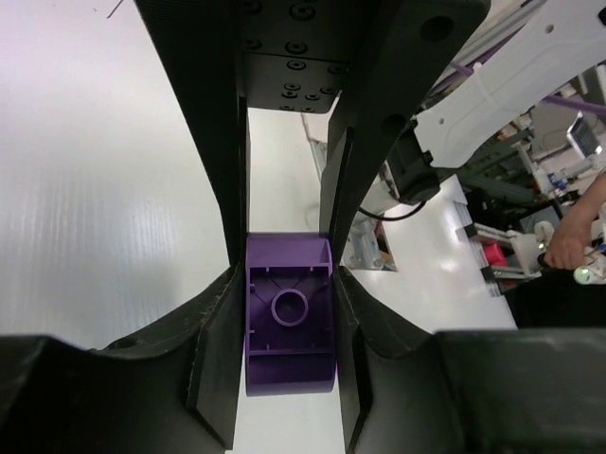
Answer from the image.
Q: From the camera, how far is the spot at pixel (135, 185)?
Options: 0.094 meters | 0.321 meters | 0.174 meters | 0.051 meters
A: 0.321 meters
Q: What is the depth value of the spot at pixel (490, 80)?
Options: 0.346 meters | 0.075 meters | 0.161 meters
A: 0.346 meters
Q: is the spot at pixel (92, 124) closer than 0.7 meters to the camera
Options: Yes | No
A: Yes
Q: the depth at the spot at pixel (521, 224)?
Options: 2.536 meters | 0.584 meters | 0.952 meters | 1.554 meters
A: 2.536 meters
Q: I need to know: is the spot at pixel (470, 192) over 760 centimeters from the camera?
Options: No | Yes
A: No
